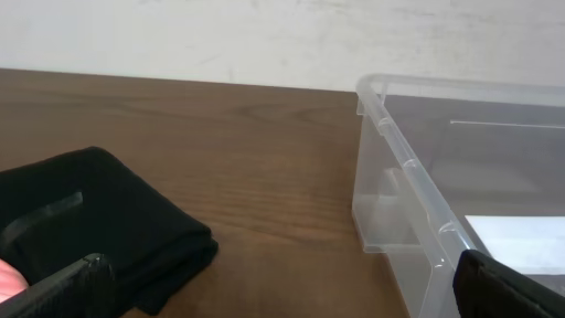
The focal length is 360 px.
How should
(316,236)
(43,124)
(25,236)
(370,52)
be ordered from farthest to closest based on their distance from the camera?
(370,52)
(43,124)
(316,236)
(25,236)

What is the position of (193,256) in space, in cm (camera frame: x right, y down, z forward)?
(-7.0, 7.7, 28.4)

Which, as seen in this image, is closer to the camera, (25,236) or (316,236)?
(25,236)

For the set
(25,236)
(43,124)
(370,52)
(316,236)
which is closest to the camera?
(25,236)

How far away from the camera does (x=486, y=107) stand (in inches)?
13.50

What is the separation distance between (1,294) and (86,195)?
9.6 centimetres

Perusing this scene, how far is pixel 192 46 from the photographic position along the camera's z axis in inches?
22.41

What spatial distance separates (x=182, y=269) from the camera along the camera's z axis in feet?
0.91

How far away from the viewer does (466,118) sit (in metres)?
0.35

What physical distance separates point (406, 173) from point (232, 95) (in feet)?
1.36

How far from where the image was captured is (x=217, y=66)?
588 millimetres

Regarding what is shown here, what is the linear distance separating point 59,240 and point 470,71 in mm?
615

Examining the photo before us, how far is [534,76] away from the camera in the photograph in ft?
1.97

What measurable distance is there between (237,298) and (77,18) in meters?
0.51

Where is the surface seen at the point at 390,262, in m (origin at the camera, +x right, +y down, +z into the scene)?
(0.091, 0.088, 0.310)

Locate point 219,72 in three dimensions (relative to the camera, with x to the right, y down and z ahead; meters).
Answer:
(-0.106, -0.145, 0.593)

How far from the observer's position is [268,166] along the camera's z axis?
0.43m

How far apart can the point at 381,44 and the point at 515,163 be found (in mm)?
279

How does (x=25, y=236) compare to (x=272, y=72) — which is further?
(x=272, y=72)

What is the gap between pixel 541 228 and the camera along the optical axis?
35.8 centimetres

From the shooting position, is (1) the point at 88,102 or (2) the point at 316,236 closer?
(2) the point at 316,236

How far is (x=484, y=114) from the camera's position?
34.6 centimetres

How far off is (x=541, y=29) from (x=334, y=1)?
332 millimetres
